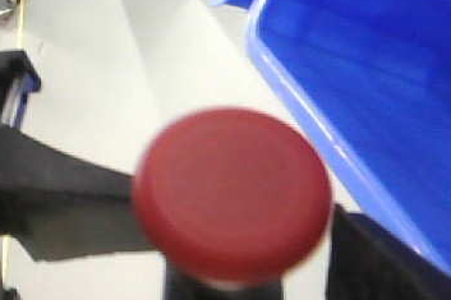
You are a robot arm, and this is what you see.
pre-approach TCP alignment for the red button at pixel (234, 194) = 0.5 in to the right, then 0.4 in up
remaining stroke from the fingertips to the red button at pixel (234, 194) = 0.3 in
